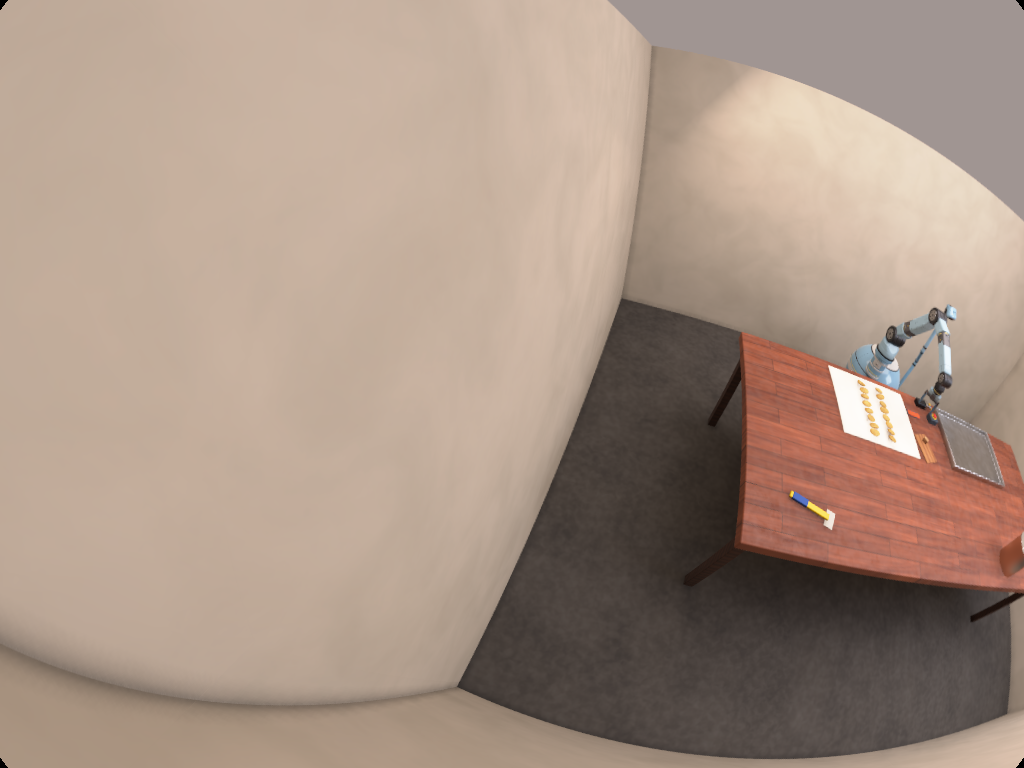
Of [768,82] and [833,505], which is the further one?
[768,82]

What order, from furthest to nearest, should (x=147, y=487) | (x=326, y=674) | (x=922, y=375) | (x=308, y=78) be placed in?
(x=922, y=375), (x=326, y=674), (x=308, y=78), (x=147, y=487)

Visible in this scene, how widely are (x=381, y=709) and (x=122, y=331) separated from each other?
2.771ft

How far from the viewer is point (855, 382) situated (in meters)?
1.725

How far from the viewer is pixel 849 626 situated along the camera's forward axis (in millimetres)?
1388

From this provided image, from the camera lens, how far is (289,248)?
0.258 meters

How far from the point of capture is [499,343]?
778 mm

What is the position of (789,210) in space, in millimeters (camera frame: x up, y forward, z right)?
(1411, 2308, 2256)

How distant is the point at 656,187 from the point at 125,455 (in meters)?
3.402

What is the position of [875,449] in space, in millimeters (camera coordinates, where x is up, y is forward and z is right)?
(-359, 1400, 1995)

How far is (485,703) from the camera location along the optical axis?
131.2 cm

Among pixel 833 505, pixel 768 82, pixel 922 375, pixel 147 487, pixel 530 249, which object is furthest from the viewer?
pixel 922 375

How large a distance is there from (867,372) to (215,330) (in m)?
3.447

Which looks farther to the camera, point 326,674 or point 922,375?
point 922,375

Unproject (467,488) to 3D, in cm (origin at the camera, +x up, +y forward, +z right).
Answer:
(-23.6, 83.9, -10.1)

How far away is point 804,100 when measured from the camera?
1648mm

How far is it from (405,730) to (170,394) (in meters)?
0.741

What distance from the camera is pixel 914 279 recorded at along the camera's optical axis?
6.434 ft

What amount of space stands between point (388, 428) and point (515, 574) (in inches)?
69.43

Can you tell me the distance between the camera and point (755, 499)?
1.321 m

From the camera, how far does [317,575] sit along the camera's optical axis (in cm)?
38.8

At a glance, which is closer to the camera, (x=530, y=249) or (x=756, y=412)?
(x=530, y=249)

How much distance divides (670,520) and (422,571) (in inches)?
72.88
